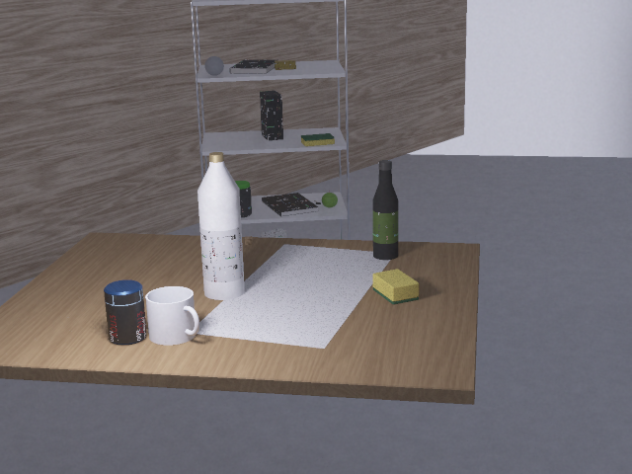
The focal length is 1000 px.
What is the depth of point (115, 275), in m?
2.299
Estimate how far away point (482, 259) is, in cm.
470.1
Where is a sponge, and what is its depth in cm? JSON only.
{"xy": [395, 286], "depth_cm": 207.6}
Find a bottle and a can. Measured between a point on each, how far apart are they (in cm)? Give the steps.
Bottle: pixel (385, 215), depth ≈ 231.1 cm
Can: pixel (125, 312), depth ≈ 190.1 cm
Gap in the image plane ≈ 55.9 cm
Depth gap = 231.1 - 190.1 = 41.0 cm
Distance = √(gap in the image plane² + depth gap²) = √(55.9² + 41.0²) = 69.3 cm
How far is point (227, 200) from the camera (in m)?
2.070
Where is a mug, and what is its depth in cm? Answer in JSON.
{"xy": [171, 315], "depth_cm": 190.1}
